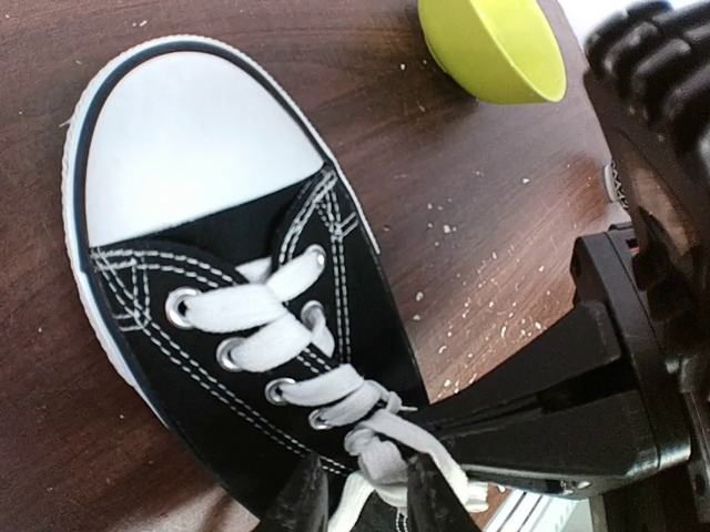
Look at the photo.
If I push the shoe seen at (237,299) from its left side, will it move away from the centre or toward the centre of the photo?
toward the centre
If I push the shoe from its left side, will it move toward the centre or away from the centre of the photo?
toward the centre
